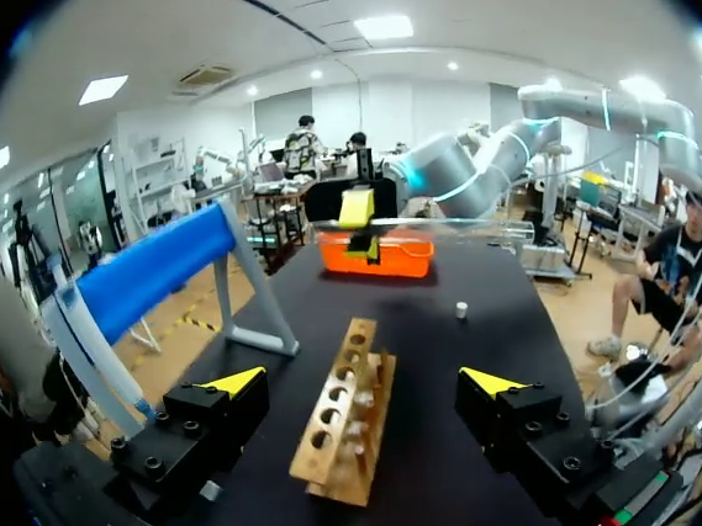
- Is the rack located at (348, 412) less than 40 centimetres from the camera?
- yes
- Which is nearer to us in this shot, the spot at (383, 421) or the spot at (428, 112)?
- the spot at (383, 421)
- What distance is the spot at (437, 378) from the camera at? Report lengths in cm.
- 36 centimetres
